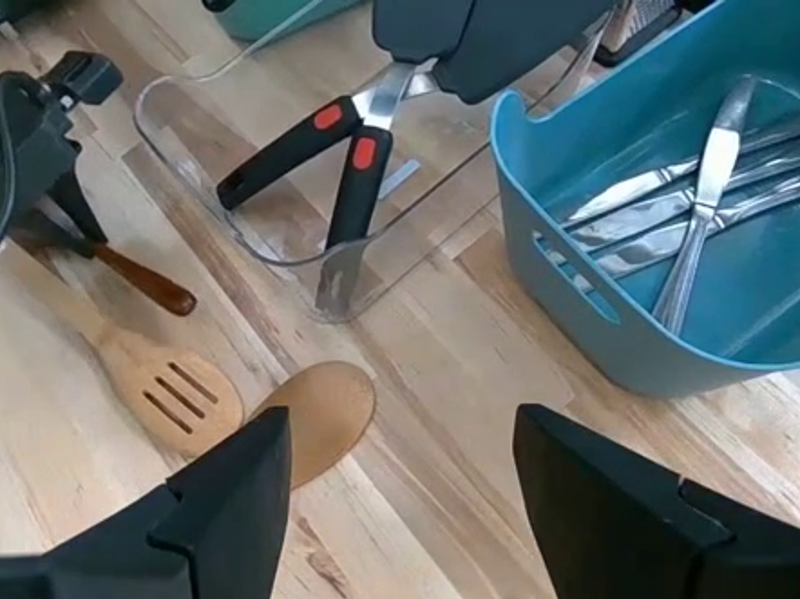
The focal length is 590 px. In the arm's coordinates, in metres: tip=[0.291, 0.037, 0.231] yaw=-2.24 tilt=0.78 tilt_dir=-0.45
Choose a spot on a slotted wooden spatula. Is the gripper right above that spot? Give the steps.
Slotted wooden spatula: pixel (174, 389)
Where the gripper would land: (468, 522)
Error right in the picture ≈ -0.181 m
Error up in the picture ≈ 0.082 m
Picture right, in the arm's axes = (cos(yaw), sin(yaw)) = (cos(-2.24), sin(-2.24)) = (-0.620, -0.784)
Picture up, in the arm's axes = (-sin(yaw), cos(yaw)) = (0.784, -0.620)
Move = error right * picture right + error up * picture up = -0.181 * (-0.620, -0.784) + 0.082 * (0.784, -0.620) = (0.177, 0.091) m
Target = tip + move = (0.291, 0.037) + (0.177, 0.091) = (0.468, 0.128) m
Distance to move = sqrt(0.177^2 + 0.091^2) = 0.199 m
Lined up (within 0.02 m)? 0.199 >= 0.02, so no
